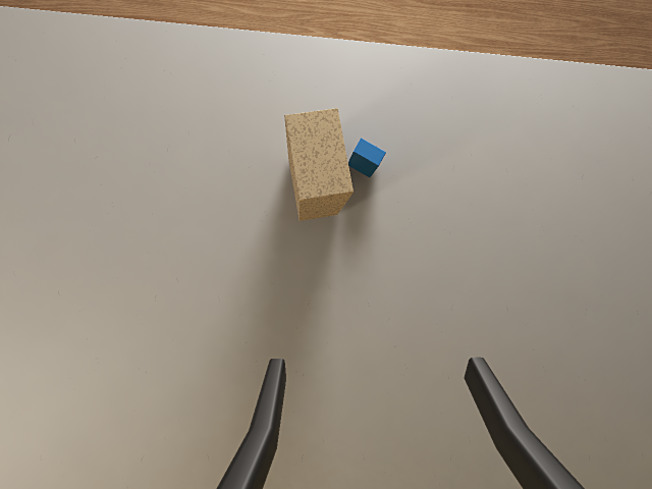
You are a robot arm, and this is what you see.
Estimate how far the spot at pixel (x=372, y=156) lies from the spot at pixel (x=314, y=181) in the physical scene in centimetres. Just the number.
12.1
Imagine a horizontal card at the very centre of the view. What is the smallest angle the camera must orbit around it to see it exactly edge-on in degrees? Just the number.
84
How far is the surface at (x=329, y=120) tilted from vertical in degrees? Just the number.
90
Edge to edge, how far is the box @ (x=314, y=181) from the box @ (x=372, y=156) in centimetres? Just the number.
2.5
